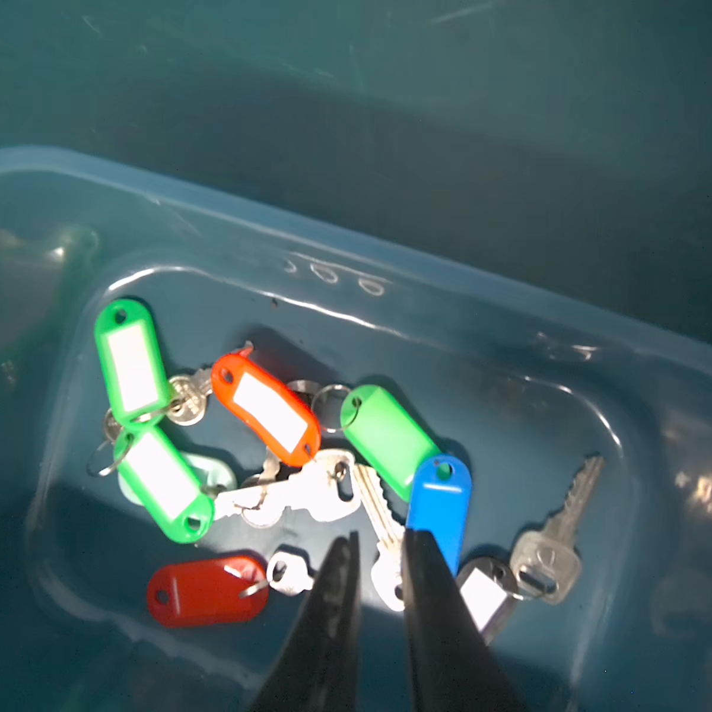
If this photo were flipped top-to-bottom, would the green-tagged key at 384,434 appear to the left or right of the red-tagged key at 210,591?
A) left
B) right
B) right
Slicing the image top to bottom at a point between the green-tagged key at 384,434 and the red-tagged key at 210,591, would the red-tagged key at 210,591 be in the right or left half?
A) left
B) right
A) left
